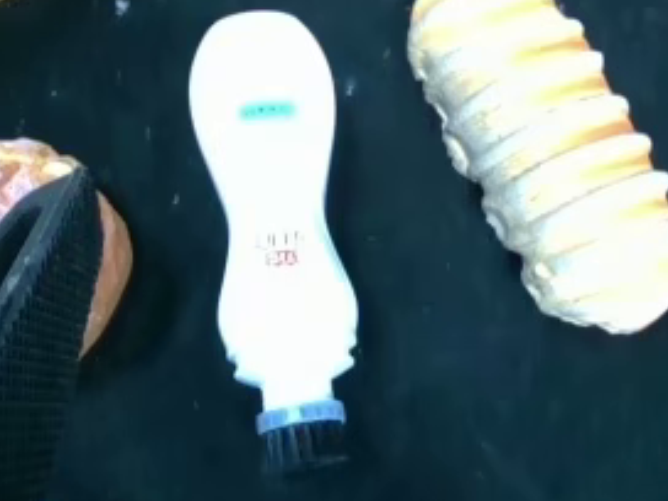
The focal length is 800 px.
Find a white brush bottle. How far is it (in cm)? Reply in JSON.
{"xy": [264, 114], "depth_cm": 25.5}
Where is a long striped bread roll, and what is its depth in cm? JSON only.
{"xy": [543, 141], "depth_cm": 26.5}
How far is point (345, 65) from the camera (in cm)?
30.4
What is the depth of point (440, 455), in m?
0.257
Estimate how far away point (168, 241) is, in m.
0.271
